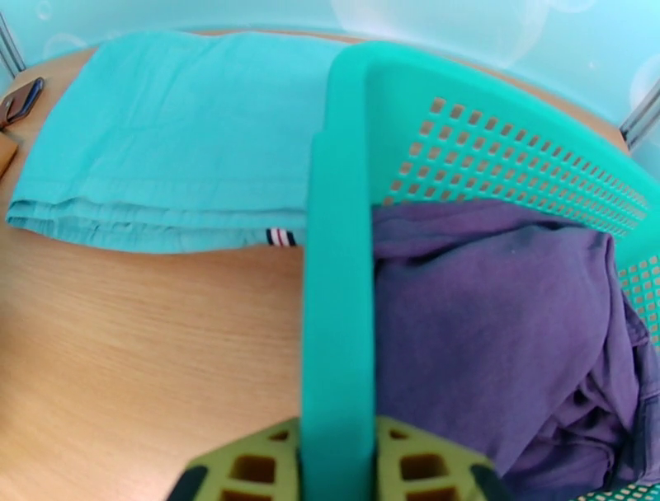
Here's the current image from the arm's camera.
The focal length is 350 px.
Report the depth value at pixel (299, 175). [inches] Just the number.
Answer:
9.0
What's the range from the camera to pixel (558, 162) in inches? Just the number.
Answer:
6.4
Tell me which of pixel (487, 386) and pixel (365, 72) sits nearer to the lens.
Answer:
pixel (365, 72)
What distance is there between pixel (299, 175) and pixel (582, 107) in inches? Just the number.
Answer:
17.6
